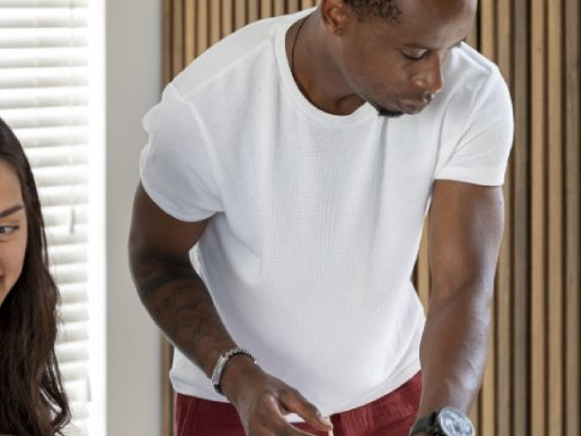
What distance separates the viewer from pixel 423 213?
2647 millimetres

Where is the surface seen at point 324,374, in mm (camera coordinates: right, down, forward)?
(58, 270, 2621)

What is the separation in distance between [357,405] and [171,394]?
2.11 metres

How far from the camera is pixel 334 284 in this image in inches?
102

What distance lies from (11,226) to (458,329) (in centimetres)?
78

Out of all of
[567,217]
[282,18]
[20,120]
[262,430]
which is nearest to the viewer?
[262,430]

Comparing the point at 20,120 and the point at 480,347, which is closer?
the point at 480,347

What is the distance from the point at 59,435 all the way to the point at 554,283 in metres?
1.78

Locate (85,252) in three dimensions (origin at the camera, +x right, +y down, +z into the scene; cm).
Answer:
(-64, 11, 479)

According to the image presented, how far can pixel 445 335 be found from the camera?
2521 mm

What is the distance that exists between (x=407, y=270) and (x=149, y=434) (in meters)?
2.32

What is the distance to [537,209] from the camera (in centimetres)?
386

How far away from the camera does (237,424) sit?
8.75 ft

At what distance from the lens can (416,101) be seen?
2331 millimetres

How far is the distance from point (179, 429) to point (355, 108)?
68 centimetres

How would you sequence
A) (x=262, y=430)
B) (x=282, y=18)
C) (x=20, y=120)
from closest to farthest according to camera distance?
1. (x=262, y=430)
2. (x=282, y=18)
3. (x=20, y=120)

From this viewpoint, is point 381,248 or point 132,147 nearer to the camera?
point 381,248

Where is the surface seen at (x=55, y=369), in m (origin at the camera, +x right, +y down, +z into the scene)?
(-0.36, 0.24, 2.36)

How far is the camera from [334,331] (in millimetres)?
2613

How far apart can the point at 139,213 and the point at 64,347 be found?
84.6 inches

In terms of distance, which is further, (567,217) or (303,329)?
(567,217)

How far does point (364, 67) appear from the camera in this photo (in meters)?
2.35

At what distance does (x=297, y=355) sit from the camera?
263 cm
